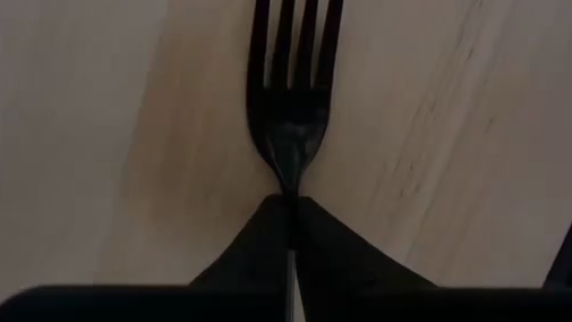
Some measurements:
Query: please estimate depth for the black fork at column 297, row 82
(in millimetres)
Result: 84 mm
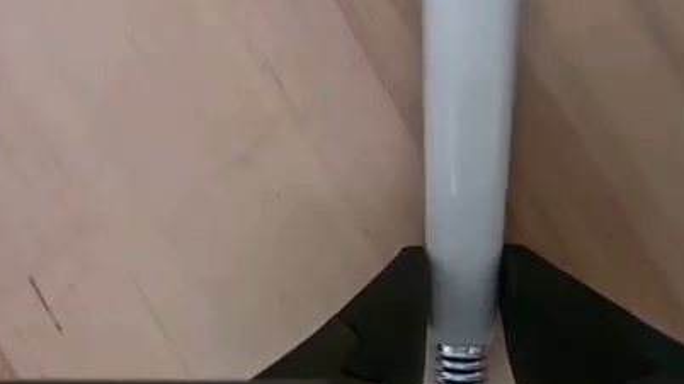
Query: please estimate depth for the point at column 405, row 116
(in millimetres)
Result: 103 mm
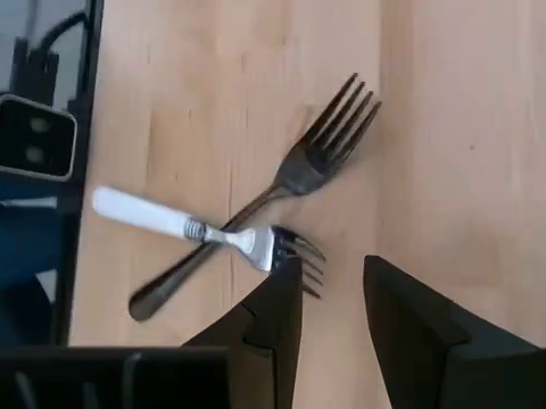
Query: please estimate depth for the dark fork at column 283, row 188
(in millimetres)
Result: 174 mm
